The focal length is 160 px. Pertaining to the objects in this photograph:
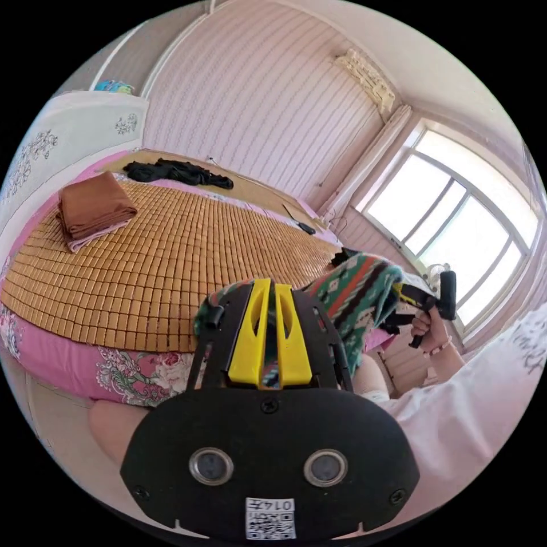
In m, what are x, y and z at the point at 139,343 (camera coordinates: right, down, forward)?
(-0.284, 0.143, 0.248)

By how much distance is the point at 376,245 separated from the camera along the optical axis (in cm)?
176.6

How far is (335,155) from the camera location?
5.824 feet

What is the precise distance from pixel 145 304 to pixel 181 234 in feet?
1.017

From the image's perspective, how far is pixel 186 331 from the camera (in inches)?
12.86

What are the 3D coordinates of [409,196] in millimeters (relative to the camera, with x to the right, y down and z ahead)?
(1770, -1024, 1507)

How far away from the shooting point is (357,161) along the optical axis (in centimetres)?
186.3

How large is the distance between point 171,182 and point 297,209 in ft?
4.120

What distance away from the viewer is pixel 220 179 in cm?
109.3

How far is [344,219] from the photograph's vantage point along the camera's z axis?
2.150m

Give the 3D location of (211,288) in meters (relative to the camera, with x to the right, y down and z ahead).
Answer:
(-0.180, 0.043, 0.449)

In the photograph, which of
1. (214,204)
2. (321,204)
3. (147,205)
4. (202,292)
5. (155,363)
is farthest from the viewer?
(321,204)

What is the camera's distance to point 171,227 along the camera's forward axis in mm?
534

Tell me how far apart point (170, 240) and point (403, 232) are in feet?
7.659

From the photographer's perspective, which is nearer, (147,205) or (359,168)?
(147,205)

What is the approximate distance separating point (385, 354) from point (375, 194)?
6.945 ft

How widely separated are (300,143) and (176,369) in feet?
7.508

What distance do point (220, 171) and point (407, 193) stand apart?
2297 mm

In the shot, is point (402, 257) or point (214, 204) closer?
point (214, 204)

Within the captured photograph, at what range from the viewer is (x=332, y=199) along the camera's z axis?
7.169ft

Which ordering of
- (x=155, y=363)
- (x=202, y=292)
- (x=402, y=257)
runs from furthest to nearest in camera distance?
(x=402, y=257) > (x=202, y=292) > (x=155, y=363)

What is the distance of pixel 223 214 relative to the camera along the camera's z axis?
795 millimetres
